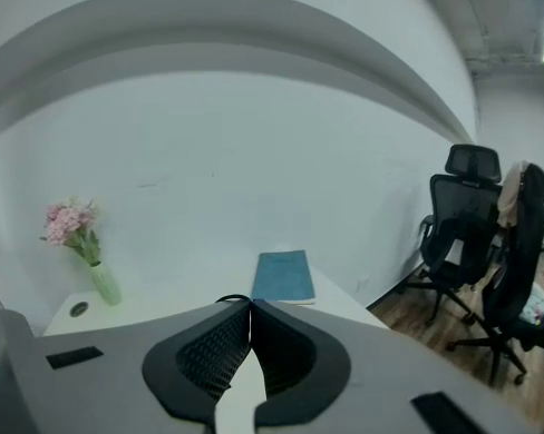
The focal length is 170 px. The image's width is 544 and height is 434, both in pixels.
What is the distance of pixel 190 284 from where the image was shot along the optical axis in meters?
0.42

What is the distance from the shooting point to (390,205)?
2.688 ft

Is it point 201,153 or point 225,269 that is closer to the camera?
point 201,153

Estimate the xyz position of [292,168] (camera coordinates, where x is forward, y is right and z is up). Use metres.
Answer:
(0.511, 0.065, 0.150)

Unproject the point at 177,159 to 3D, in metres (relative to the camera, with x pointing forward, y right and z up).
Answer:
(0.368, -0.232, 0.144)

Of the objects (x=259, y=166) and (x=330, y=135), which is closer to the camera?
(x=259, y=166)

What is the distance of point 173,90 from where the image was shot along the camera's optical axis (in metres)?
0.31

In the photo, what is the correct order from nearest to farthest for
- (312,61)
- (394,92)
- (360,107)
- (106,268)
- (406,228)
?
1. (106,268)
2. (312,61)
3. (360,107)
4. (394,92)
5. (406,228)

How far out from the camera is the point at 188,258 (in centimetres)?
45.0

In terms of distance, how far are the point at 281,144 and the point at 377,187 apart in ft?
1.75

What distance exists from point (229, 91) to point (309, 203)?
419mm

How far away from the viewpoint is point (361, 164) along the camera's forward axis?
0.64 m

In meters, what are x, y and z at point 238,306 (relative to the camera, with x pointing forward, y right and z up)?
(0.094, -0.020, -0.055)

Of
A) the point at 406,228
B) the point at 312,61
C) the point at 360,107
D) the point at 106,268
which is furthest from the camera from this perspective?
the point at 406,228

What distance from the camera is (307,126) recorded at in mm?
492

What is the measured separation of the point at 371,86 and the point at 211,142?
0.72 m

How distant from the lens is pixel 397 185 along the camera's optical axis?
806mm

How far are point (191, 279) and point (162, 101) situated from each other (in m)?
0.48

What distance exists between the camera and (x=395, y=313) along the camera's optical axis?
3.671 ft

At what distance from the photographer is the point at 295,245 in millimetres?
601

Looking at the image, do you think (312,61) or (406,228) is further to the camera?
(406,228)

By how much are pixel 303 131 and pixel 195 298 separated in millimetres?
567

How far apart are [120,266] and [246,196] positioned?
0.42 meters
